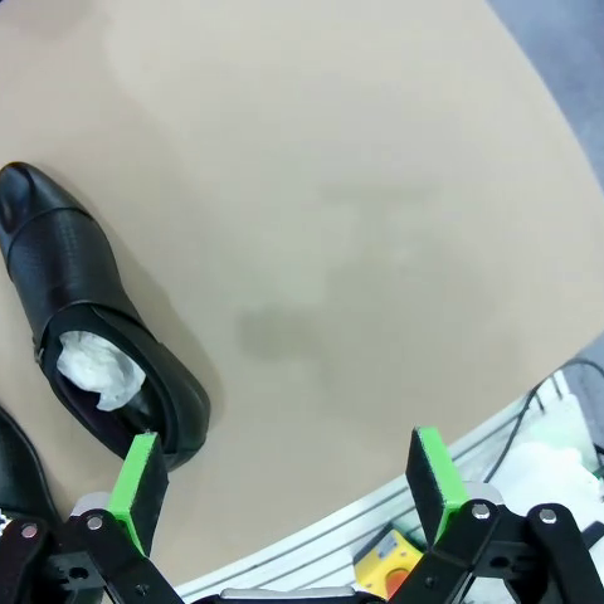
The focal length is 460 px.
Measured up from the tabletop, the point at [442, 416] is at zero millimetres.
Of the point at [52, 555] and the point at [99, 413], the point at [52, 555] is higher.
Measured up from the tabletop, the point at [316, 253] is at zero millimetres.
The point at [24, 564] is two hundred eighty-three millimetres above the tabletop.
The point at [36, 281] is sixty-three millimetres above the tabletop.
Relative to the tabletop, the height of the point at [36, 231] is forty-eight millimetres.
